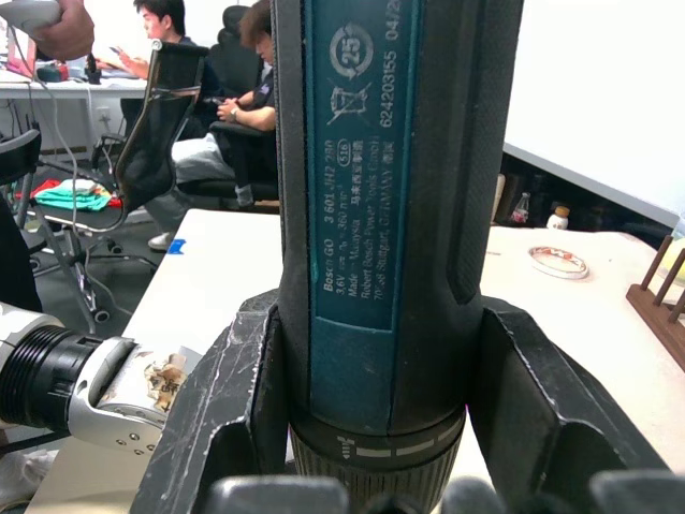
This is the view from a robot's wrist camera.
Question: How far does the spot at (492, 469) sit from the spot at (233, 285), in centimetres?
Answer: Roughly 44.2 centimetres

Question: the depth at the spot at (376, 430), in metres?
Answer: Roughly 0.074 metres

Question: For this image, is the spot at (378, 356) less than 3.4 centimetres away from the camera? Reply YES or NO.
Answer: NO

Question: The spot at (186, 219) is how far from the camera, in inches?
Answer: Roughly 25.0 inches

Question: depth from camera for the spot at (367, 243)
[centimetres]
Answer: Roughly 6.2 centimetres

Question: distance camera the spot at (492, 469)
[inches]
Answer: Roughly 2.9 inches

